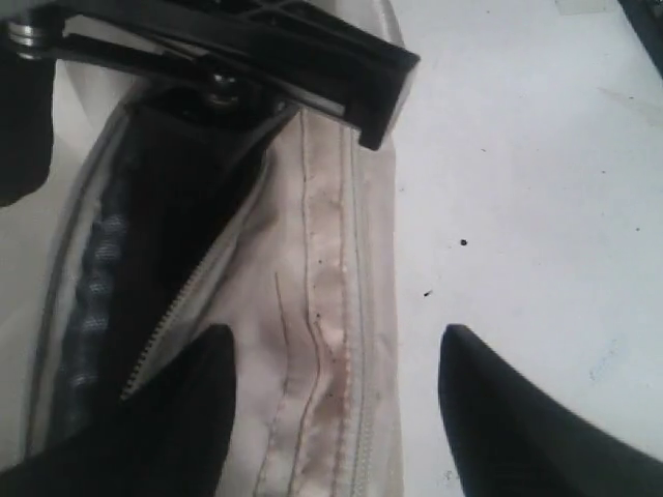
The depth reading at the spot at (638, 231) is 0.318 m.
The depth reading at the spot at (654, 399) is 0.266 m.
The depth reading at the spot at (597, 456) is 0.068 m.
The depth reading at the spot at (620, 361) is 0.276 m.
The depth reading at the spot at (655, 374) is 0.273 m.
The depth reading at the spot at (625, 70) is 0.388 m.
